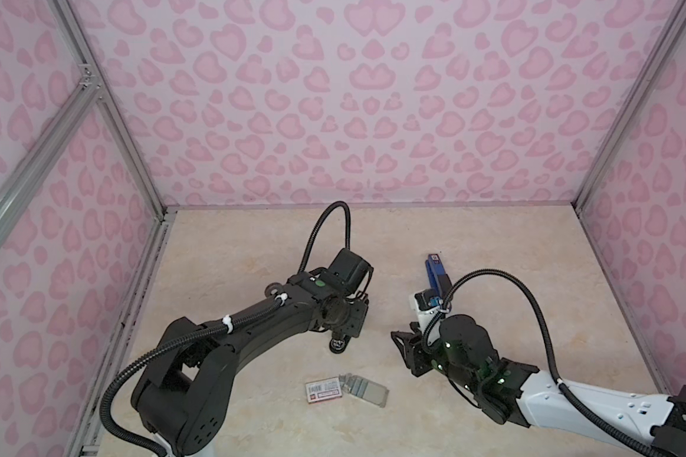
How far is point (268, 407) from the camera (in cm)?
87.9
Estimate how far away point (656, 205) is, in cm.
99.1
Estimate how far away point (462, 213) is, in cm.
122.7
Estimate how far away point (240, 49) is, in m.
0.928
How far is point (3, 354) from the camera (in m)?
0.728
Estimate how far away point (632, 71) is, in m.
0.972
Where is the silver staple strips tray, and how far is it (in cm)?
(364, 388), 90.0 cm
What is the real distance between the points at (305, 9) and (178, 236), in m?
0.655
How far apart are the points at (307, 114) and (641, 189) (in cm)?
80.7
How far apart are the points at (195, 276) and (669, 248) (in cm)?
108.1
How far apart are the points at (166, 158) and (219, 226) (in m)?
0.217
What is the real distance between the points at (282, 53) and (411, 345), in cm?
65.5
